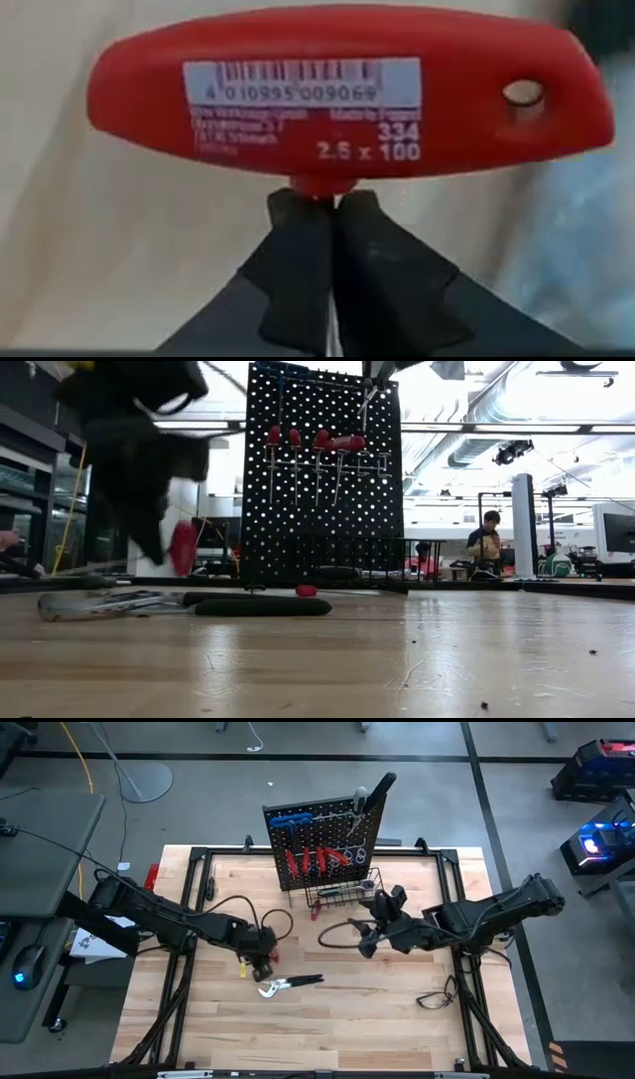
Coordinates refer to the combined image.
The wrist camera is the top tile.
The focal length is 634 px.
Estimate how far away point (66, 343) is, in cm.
13.5
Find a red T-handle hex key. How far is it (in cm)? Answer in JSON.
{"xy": [347, 106], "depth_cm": 8.5}
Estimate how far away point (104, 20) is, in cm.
13.4
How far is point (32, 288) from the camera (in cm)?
13.3
